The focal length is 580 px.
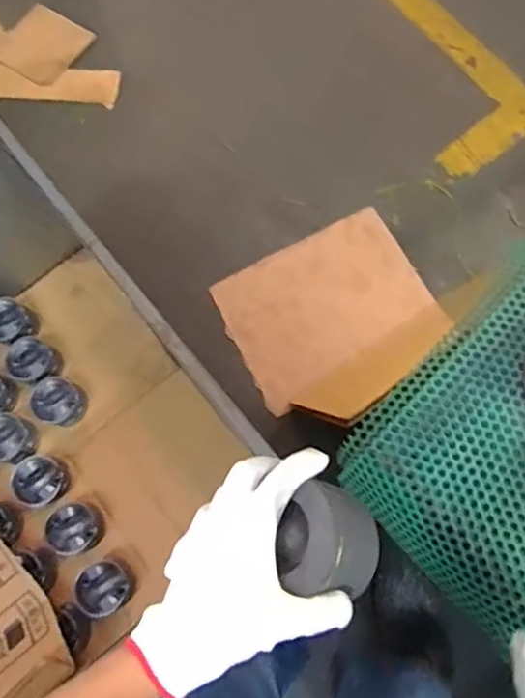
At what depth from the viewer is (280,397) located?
1.425 meters

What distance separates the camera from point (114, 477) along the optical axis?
1.222 meters

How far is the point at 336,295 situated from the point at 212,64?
0.935 metres

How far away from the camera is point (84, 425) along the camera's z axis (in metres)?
1.244

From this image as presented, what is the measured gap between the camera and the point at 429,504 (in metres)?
0.613

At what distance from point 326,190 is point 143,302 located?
1.300m

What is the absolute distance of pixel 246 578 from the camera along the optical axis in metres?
0.405

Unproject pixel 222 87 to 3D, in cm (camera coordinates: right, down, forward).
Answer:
(-12.9, -86.5, 184.8)

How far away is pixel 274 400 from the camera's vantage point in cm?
142.1

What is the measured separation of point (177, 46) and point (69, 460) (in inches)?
51.77

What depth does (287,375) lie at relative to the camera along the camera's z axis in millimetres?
1443

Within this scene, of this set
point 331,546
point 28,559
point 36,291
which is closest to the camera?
point 331,546

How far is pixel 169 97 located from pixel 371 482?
1.550 metres

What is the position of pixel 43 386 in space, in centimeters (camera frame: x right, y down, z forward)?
(-43.8, 7.2, 119.3)

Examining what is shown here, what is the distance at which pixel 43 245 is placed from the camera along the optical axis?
1.270 metres

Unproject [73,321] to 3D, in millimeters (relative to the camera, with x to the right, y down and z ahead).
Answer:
(-423, -67, 1321)

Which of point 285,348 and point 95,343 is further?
point 285,348

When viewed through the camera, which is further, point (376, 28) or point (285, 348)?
point (376, 28)

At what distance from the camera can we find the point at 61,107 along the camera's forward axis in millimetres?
1699

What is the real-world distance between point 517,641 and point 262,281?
44.21 inches

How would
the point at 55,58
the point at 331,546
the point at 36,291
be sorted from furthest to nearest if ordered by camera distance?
the point at 55,58, the point at 36,291, the point at 331,546

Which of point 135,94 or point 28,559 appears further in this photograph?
point 135,94

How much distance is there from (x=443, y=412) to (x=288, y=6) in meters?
1.731
